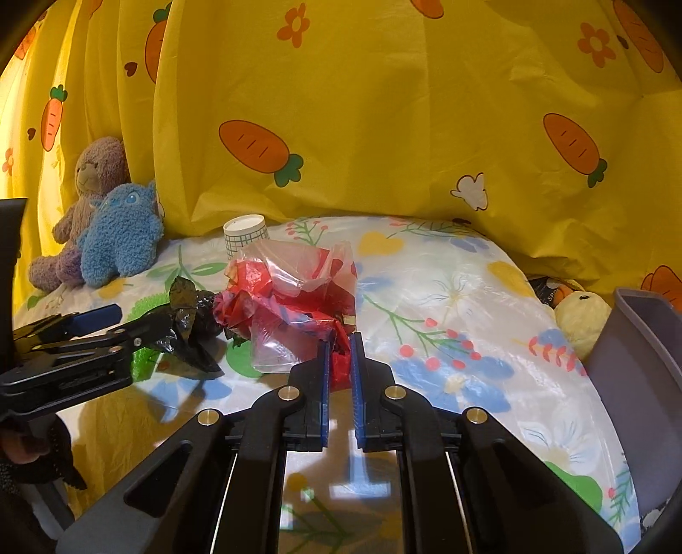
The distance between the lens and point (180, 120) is 28.3 centimeters.
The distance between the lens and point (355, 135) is 32.4 centimeters.
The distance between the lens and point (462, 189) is 31.5 centimeters.
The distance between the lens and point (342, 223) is 40.9 centimeters.
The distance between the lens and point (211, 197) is 39.4 centimeters.
